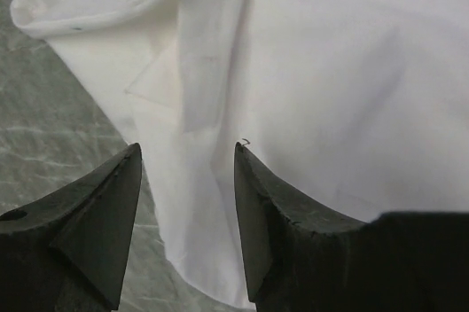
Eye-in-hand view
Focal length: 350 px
Prompt: Ignoring left-right and up-down, how far ahead of the fingers along the gripper's axis is the cloth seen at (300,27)?
A. 1.2in
B. 3.3in
C. 2.0in
Response: B. 3.3in

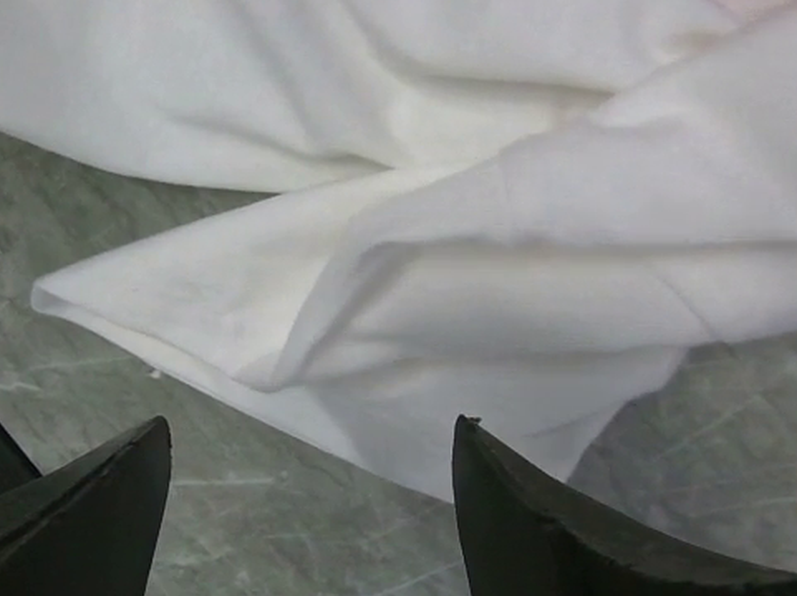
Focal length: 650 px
Prompt: Ignoring left-right and up-down, how far ahead of the fingers along the gripper's axis is the cloth seen at (559,174)?
A. 0.8in
B. 1.3in
Response: A. 0.8in

